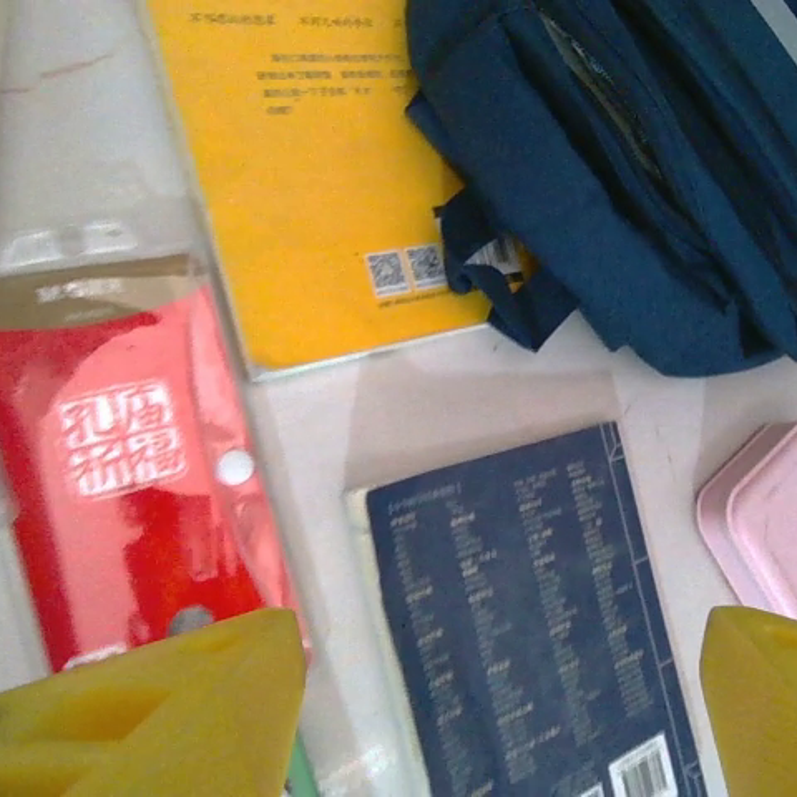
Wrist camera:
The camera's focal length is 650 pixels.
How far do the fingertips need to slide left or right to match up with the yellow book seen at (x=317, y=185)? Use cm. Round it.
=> Left 7 centimetres.
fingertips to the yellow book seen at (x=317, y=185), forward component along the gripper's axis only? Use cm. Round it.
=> 19 centimetres.
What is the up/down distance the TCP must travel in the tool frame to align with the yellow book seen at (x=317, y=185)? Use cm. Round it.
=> Up 3 centimetres.
